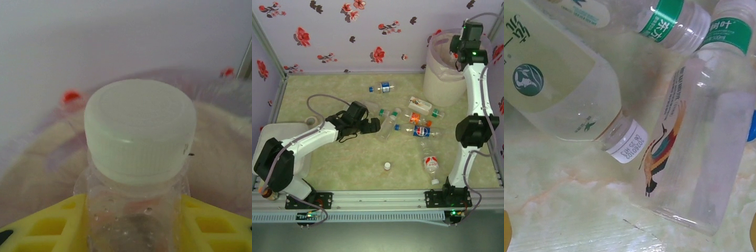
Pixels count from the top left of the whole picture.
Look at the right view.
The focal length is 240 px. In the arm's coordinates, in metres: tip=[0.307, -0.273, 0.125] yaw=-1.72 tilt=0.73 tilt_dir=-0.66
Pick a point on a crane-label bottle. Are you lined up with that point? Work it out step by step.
Crane-label bottle: pixel (695, 139)
Spot straight below the gripper: (577, 183)
Gap right in the image ≈ 0.067 m
Gap up in the image ≈ 0.033 m
Image right, in the arm's axes = (cos(yaw), sin(yaw)) = (cos(-1.72), sin(-1.72)) = (-0.149, -0.989)
Image up, in the arm's axes = (-sin(yaw), cos(yaw)) = (0.989, -0.149)
Move = gap right · image right + gap up · image up = 0.067 · (-0.149, -0.989) + 0.033 · (0.989, -0.149) = (0.023, -0.071) m
New position = tip + move = (0.307, -0.273) + (0.023, -0.071) = (0.330, -0.344) m
Length of the move = √(0.023² + (-0.071)²) = 0.075 m
Lined up (within 0.02 m)? 0.075 ≥ 0.02, so no
